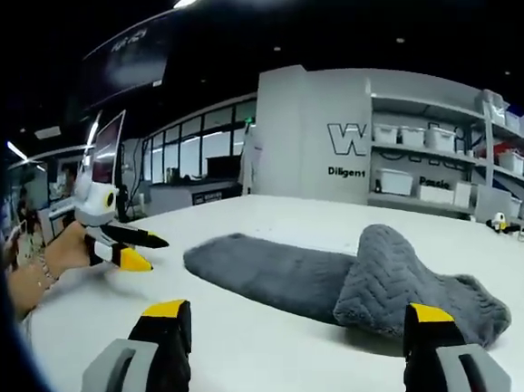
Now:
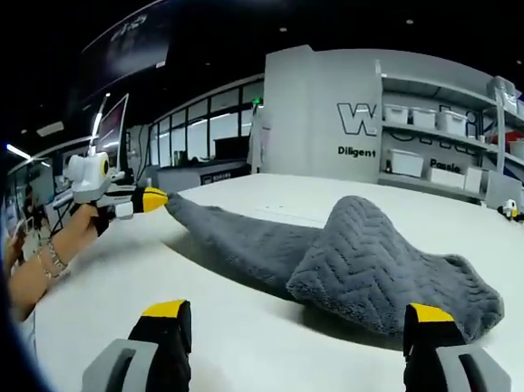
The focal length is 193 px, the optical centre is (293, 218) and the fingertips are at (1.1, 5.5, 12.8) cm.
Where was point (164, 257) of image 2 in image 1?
[173, 275]
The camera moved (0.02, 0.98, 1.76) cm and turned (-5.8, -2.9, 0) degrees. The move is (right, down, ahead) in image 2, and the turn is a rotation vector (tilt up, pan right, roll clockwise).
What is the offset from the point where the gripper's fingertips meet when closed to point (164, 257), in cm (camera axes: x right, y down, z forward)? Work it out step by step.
Same point in image 1: (173, 275)
Lens distortion: too large to triangulate
Depth ≈ 24.8 cm
Right of the camera ≈ -20.3 cm
Down from the camera ≈ 6.1 cm
Offset = (right, down, depth) - fingertips = (-20.3, 6.1, 24.8) - (1.1, 5.5, 12.8) = (-21.4, 0.6, 12.0) cm
Between the fingers? no
